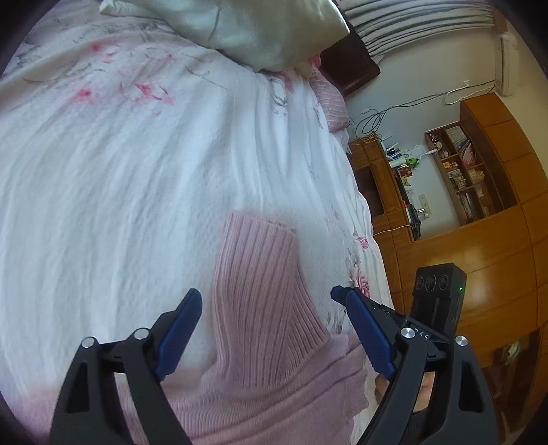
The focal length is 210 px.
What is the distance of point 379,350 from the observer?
69mm

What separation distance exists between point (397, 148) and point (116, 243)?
8.676 feet

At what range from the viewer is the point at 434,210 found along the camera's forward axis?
72.74 inches

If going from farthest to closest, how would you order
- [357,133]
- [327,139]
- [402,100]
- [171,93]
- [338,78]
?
1. [357,133]
2. [402,100]
3. [338,78]
4. [327,139]
5. [171,93]

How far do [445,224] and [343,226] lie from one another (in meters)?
2.122

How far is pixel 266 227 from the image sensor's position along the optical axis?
0.586ft

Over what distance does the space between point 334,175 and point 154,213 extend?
1.720 ft

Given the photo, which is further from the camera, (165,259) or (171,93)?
(171,93)

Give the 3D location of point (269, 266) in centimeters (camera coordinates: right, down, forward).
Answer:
(-0.5, 2.8, 17.3)

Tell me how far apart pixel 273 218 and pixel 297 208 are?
2.56 inches

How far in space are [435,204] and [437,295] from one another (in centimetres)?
237.5

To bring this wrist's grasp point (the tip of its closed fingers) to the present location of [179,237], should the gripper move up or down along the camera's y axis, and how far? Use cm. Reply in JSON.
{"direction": "up", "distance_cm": 3.1}

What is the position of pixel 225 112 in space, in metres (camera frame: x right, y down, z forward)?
(-0.065, -0.159, 0.242)

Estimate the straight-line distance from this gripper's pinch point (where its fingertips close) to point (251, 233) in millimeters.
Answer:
57

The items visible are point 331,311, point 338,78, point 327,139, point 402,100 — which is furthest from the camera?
point 402,100

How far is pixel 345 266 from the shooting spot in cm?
40.1

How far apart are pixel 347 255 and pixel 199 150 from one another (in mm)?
354

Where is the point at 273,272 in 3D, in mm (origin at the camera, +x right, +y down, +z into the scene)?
(-1, 33, 175)

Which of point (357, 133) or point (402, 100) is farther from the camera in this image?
point (357, 133)

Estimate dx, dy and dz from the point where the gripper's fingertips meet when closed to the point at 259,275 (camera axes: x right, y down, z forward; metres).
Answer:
(-0.012, 0.000, 0.037)

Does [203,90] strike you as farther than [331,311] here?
No

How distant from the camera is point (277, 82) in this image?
1.374ft

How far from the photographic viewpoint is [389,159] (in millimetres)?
1863

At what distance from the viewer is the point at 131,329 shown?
4.13 inches

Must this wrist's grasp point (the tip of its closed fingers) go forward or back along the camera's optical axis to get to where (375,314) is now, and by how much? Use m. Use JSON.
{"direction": "back", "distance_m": 0.044}

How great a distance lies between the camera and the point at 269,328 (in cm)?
16.7

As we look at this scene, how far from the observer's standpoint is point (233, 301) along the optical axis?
0.500 feet
